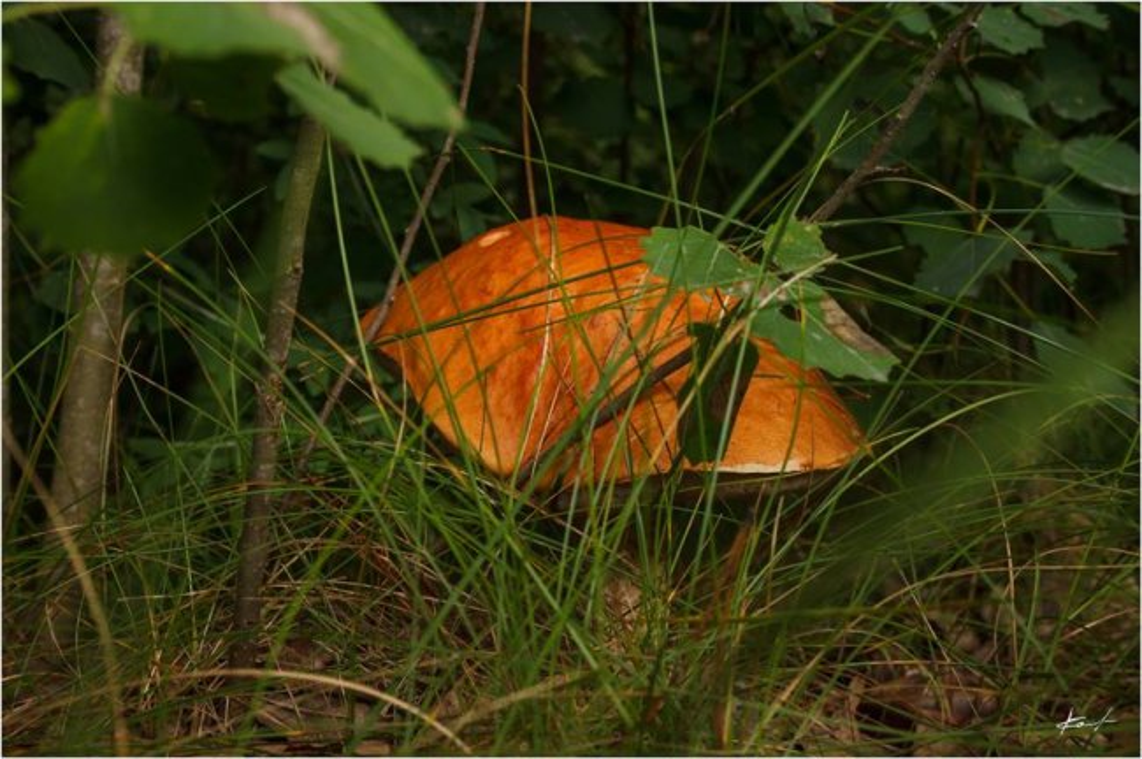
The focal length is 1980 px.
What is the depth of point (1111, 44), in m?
1.060
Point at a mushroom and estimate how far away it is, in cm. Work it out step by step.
Pixel: (599, 375)
Opposite edges: (404, 285), (831, 469)
Size in pixels = sqrt((831 - 404)^2 + (469 - 285)^2) = 465 px
Real size ≈ 17.9 cm
Distance from the camera = focal length * real size / size in pixels = 1980 * 17.9 / 465 = 76.2 cm
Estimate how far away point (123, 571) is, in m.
0.792
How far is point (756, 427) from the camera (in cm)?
74.9
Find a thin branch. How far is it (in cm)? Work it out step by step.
Pixel: (273, 392)
Opposite edges: (236, 666), (310, 118)
Size in pixels = sqrt((310 - 236)^2 + (666 - 118)^2) = 553 px
Real size ≈ 20.1 cm
Distance from the camera = focal length * real size / size in pixels = 1980 * 20.1 / 553 = 72.0 cm
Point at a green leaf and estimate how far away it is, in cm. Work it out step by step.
Pixel: (115, 178)
Opposite edges: (14, 185), (211, 171)
Size in pixels = sqrt((211 - 14)^2 + (185 - 171)^2) = 197 px
Real size ≈ 5.0 cm
Distance from the camera = focal length * real size / size in pixels = 1980 * 5.0 / 197 = 50.3 cm
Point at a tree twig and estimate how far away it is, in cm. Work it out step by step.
Pixel: (92, 357)
Opposite edges: (65, 636), (118, 20)
Size in pixels = sqrt((118 - 65)^2 + (636 - 20)^2) = 618 px
Real size ≈ 25.4 cm
Distance from the camera = focal length * real size / size in pixels = 1980 * 25.4 / 618 = 81.4 cm
